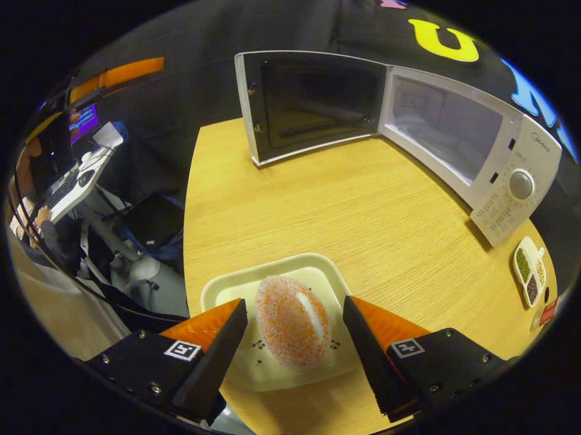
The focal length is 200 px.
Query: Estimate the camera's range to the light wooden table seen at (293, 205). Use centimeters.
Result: Approximately 27.2 centimeters.
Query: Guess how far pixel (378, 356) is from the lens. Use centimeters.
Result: Approximately 6.6 centimeters.
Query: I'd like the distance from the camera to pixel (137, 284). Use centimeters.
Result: Approximately 91.0 centimeters.
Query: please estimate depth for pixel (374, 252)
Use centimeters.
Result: Approximately 21.2 centimeters.
